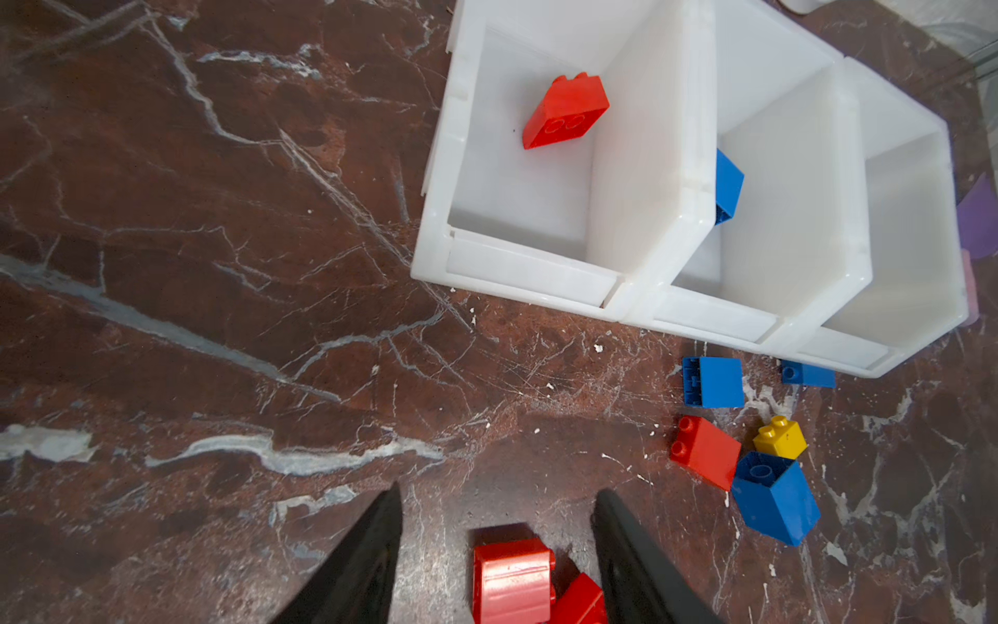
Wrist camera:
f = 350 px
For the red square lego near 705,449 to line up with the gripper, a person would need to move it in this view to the left.
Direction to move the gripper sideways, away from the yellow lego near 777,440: left.
